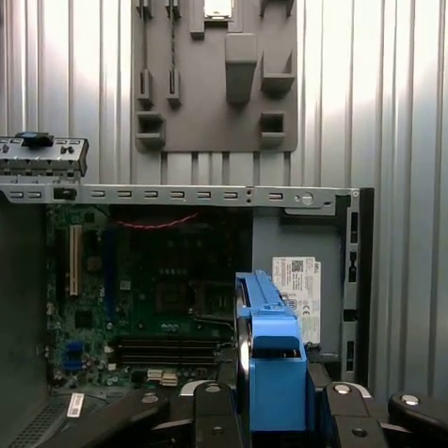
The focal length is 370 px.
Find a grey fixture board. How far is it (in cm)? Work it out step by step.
Pixel: (215, 75)
Opposite edges: (134, 74), (296, 74)
Size in pixels = 296 - 134 = 162 px
Actual size ≈ 19.7 cm
Distance from the camera = focal length * actual size / size in pixels = 370 * 19.7 / 162 = 45.0 cm
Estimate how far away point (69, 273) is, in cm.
45.2
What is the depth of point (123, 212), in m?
0.32
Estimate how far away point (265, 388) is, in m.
0.13
